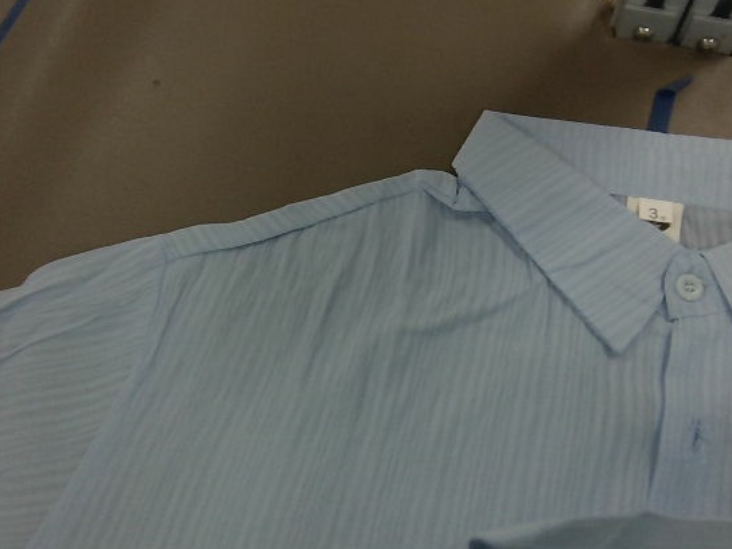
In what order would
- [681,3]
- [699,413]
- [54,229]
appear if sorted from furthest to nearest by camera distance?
[54,229]
[681,3]
[699,413]

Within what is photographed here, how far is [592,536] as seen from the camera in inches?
9.06

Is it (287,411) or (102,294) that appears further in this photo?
(102,294)

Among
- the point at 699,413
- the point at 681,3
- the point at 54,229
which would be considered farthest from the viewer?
the point at 54,229

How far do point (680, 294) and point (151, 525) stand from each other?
0.254 metres

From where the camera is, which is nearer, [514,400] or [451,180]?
[514,400]

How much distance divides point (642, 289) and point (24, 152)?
0.339 m

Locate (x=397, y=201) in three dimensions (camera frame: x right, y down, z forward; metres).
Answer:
(0.016, -0.037, 0.315)

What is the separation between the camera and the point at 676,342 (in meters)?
0.271

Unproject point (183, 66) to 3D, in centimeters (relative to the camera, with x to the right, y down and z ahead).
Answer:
(-10.8, -12.3, 36.8)

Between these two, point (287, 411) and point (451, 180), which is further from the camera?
point (451, 180)

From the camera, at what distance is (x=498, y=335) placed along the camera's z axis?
11.18 inches

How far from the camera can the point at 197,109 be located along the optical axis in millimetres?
355

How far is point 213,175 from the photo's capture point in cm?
33.7

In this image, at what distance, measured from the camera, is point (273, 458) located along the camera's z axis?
275mm

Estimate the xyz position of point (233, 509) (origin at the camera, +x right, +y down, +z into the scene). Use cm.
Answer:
(-5.6, 10.0, 26.9)

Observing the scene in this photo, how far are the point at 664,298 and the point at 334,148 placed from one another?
0.590 ft

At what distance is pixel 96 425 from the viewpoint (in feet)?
0.961

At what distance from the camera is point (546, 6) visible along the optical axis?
349mm

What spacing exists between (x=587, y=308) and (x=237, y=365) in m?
0.164

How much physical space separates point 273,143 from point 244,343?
4.45 inches

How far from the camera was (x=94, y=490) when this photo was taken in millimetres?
282

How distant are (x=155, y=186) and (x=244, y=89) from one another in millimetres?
75
